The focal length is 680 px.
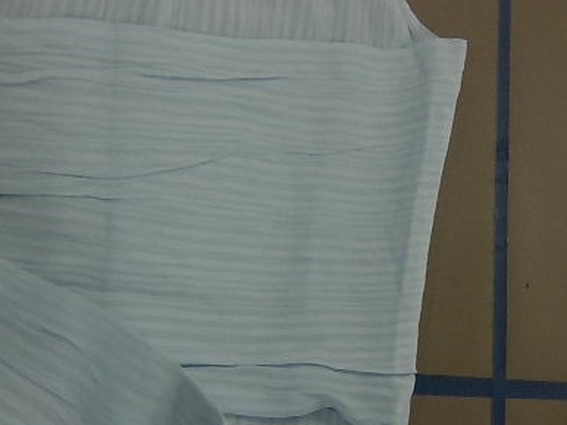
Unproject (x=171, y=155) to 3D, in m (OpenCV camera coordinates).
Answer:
(-0.045, -0.023, 0.278)

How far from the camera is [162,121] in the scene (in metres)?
0.279

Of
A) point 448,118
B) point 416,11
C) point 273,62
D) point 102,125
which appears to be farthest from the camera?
point 416,11

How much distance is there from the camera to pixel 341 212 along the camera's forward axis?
0.314 m

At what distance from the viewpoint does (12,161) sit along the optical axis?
0.807ft

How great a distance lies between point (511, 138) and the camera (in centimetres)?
39.1

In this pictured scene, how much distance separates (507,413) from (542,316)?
0.061 m

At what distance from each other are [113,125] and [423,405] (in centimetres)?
19.4

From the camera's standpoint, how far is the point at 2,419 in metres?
0.229

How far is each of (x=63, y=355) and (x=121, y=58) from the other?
0.381ft

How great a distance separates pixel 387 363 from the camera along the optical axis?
0.302 m

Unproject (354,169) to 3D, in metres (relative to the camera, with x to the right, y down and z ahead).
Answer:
(0.034, -0.020, 0.321)

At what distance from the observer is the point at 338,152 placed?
31.9 cm

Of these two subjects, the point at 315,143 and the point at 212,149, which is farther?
the point at 315,143

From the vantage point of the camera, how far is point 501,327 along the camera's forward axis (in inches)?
14.27

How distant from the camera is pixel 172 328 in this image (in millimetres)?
265

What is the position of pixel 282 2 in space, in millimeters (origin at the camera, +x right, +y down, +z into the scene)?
(0, -97, 319)

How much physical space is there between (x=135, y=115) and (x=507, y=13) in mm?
245

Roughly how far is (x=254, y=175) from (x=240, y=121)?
0.024 metres

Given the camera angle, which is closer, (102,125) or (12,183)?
(12,183)

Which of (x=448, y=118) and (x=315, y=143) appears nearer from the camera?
(x=315, y=143)

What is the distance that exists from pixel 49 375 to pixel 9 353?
0.051 feet

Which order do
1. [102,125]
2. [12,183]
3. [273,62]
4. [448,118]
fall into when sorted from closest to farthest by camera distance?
[12,183]
[102,125]
[273,62]
[448,118]
